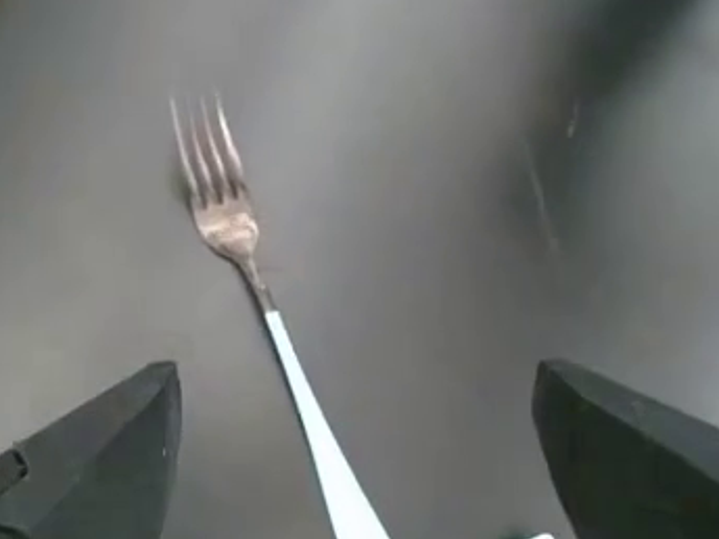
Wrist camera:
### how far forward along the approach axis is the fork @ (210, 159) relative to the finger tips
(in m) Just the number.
0.162

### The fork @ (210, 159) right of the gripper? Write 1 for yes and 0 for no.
0

